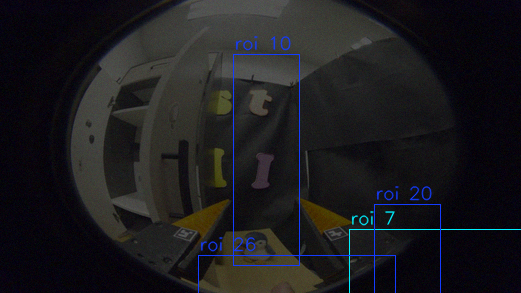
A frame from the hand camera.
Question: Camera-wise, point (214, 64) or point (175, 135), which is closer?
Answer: Point (175, 135).

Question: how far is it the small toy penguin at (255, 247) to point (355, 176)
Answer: ~66.4 centimeters.

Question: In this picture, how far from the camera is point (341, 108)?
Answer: ~62.7 centimeters.

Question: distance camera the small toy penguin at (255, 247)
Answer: ~42.7 centimeters.

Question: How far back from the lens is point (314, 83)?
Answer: ~83.9 centimeters.

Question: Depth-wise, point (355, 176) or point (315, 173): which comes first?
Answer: Point (355, 176).

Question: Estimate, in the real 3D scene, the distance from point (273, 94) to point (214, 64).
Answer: ~81.7 centimeters.

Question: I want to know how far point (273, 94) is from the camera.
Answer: ~112.5 centimeters.

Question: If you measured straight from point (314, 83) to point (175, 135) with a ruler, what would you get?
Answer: ~103.4 centimeters.

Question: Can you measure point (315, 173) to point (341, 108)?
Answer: ~54.9 centimeters.

